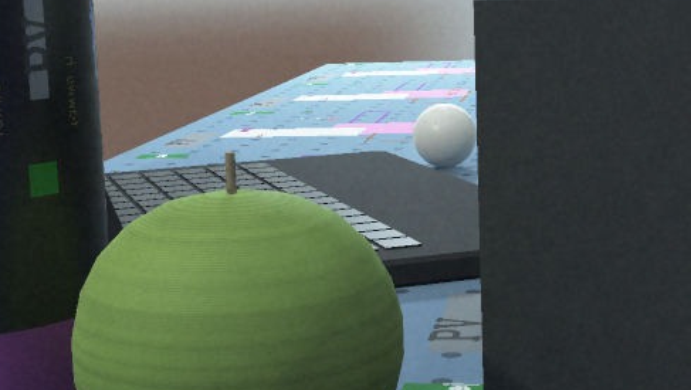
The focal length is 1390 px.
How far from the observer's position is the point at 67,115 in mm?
367

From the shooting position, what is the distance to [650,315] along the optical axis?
1.169 ft

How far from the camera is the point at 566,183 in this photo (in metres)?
0.363

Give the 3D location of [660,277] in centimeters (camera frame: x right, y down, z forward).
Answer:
(8.0, 2.1, 35.3)

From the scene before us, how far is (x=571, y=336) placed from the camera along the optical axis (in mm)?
370

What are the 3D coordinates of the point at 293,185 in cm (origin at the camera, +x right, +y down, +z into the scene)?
(-2.8, -0.5, 74.3)

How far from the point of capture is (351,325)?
1.052 feet

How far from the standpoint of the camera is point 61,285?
369 mm

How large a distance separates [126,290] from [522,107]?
116 millimetres

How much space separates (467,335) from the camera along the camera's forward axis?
0.488 meters

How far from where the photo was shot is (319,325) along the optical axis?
316 mm
